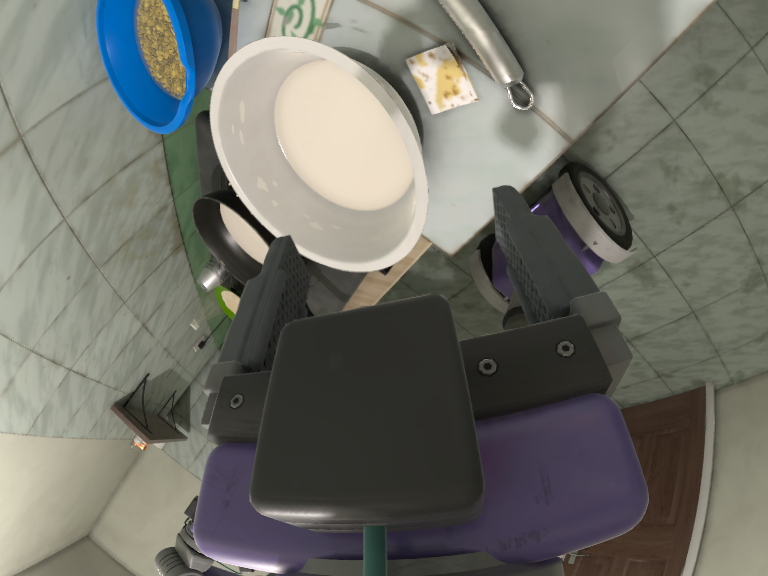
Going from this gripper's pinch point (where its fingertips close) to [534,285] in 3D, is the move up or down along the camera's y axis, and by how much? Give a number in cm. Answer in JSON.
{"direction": "down", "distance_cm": 2.4}

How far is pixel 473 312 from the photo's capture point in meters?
1.878

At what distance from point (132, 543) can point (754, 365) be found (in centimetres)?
367.8

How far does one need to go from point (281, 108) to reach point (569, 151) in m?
1.045

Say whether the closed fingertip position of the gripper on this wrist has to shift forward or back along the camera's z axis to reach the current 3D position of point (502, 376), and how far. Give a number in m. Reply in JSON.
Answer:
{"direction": "back", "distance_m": 0.092}

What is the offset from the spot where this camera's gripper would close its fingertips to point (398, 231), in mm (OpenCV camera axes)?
(8, -26, 145)

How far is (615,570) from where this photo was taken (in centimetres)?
100.4

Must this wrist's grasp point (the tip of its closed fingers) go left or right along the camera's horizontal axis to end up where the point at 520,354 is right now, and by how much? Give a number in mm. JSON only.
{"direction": "right", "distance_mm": 24}

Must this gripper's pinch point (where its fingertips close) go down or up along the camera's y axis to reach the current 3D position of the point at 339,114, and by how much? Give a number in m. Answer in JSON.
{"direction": "up", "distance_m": 0.136}

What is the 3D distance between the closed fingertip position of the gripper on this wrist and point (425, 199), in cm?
9.1

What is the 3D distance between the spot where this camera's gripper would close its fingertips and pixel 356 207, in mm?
222

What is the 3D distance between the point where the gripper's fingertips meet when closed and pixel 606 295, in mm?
99

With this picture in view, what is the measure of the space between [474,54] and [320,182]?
0.217 meters

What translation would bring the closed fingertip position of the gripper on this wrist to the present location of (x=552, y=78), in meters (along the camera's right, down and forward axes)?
(0.121, -0.131, 0.040)

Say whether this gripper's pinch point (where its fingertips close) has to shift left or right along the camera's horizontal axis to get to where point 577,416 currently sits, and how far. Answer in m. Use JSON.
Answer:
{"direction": "right", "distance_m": 0.031}

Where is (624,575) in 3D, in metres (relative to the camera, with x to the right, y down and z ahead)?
(1.223, 1.462, 0.939)

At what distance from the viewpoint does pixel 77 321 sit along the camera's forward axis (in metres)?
0.557

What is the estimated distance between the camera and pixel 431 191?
0.335m

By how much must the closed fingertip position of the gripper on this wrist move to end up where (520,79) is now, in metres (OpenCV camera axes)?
(0.093, -0.125, 0.041)

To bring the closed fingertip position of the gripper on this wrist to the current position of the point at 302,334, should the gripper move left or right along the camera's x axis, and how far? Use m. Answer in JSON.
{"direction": "left", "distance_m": 0.019}
